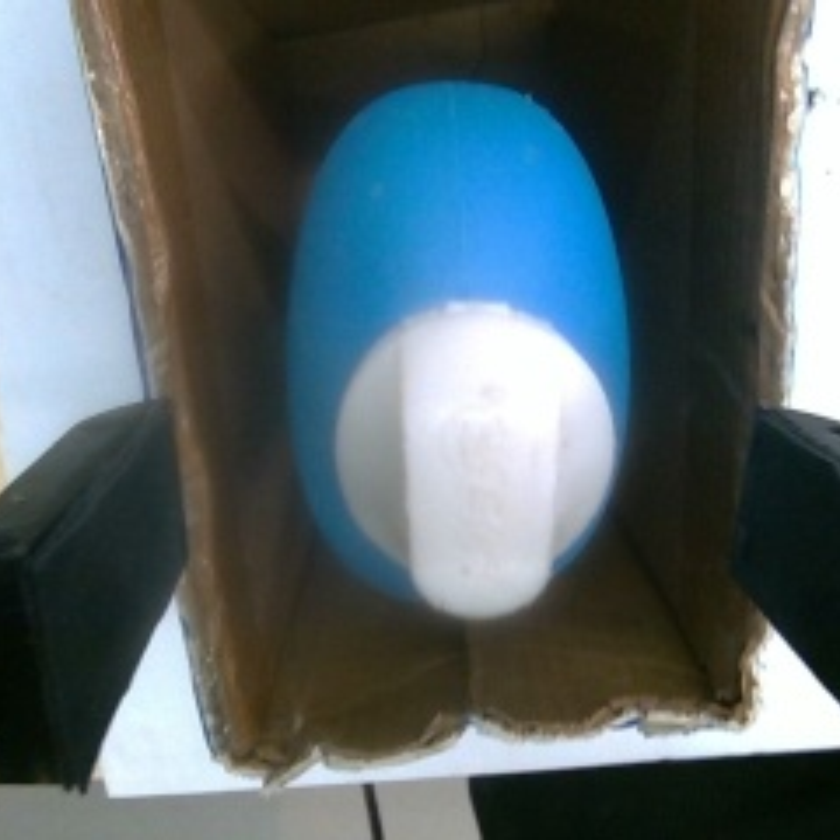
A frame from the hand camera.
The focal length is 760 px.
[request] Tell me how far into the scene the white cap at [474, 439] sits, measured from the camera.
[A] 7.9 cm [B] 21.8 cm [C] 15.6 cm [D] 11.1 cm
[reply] [A] 7.9 cm
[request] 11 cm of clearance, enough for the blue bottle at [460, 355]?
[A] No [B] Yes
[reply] [B] Yes
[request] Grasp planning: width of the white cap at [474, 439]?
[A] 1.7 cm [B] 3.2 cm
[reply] [B] 3.2 cm
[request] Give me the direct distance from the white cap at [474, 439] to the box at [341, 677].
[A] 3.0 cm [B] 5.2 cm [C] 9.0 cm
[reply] [C] 9.0 cm
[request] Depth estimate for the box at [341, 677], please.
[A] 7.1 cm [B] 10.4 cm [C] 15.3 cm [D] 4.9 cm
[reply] [C] 15.3 cm
